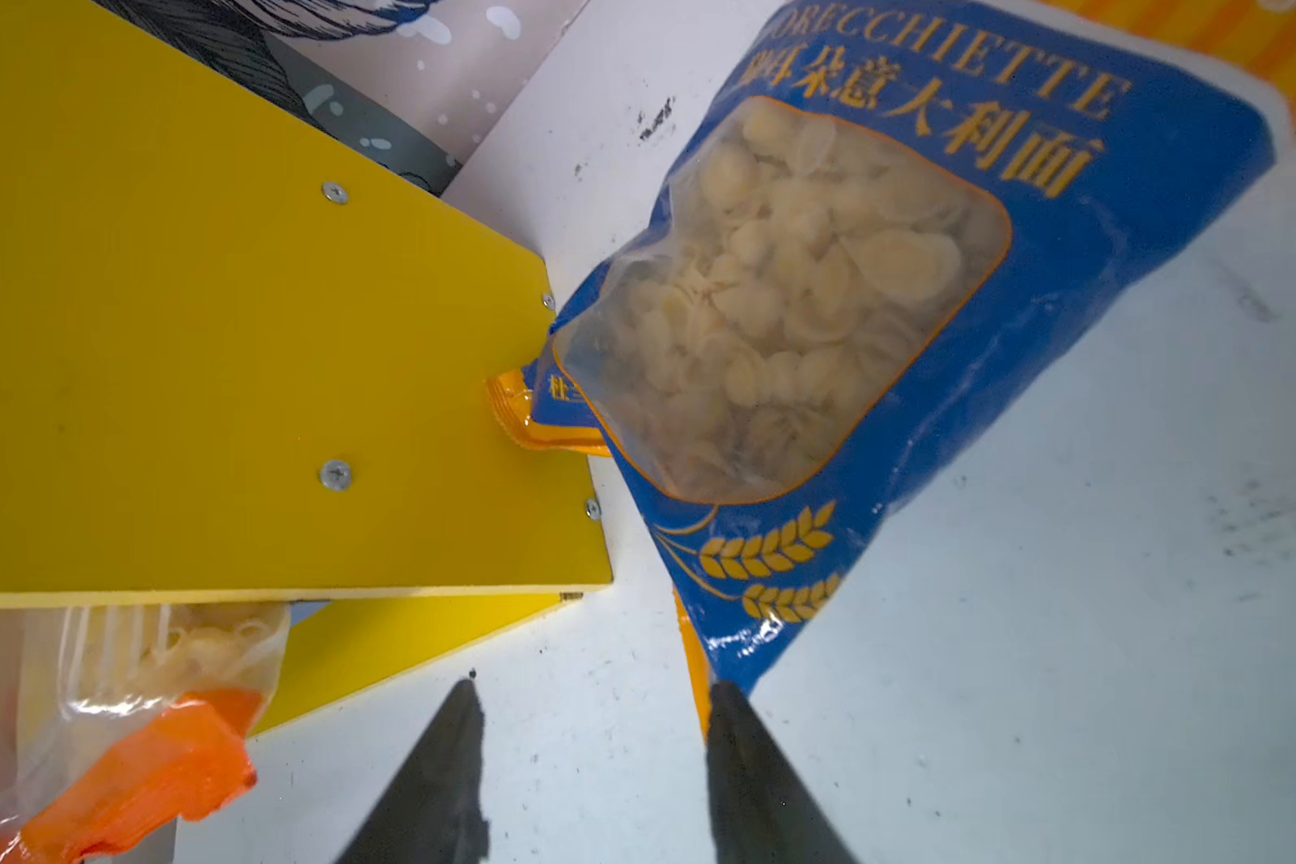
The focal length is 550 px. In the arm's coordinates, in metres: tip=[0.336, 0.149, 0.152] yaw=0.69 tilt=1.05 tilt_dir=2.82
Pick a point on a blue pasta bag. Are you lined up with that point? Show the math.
Blue pasta bag: at (949, 157)
Going straight down, the gripper lands at: (856, 657)
Gap right in the image ≈ 0.067 m
Gap up in the image ≈ 0.121 m
Image right, in the arm's axes = (cos(yaw), sin(yaw)) = (cos(0.69), sin(0.69)) = (0.771, 0.637)
Image up, in the arm's axes = (-sin(yaw), cos(yaw)) = (-0.637, 0.771)
Move = gap right × image right + gap up × image up = 0.067 × (0.771, 0.637) + 0.121 × (-0.637, 0.771) = (-0.025, 0.136) m
New position = tip + move = (0.336, 0.149) + (-0.025, 0.136) = (0.311, 0.285) m
Length of the move = √((-0.025)² + 0.136²) = 0.138 m
Lined up (within 0.02 m)? 0.138 ≥ 0.02, so no
